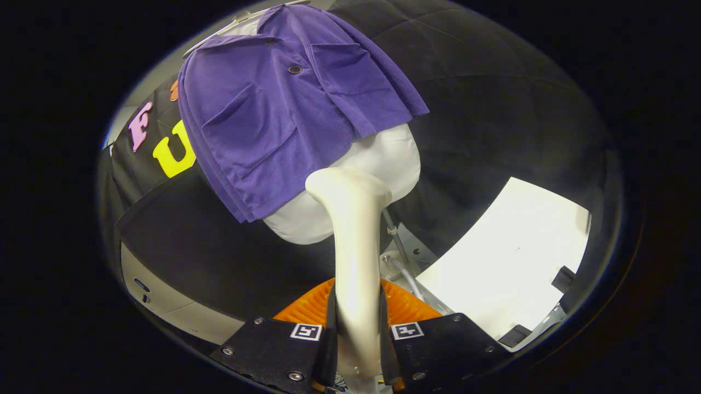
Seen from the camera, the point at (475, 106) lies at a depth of 17.9 inches.
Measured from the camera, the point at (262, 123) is 8.4 inches away.
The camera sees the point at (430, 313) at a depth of 3.2 inches.
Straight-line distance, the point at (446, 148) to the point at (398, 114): 20.5 inches.
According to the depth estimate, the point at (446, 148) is 26.2 inches from the camera.
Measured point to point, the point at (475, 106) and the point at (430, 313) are 28.9 inches apart.
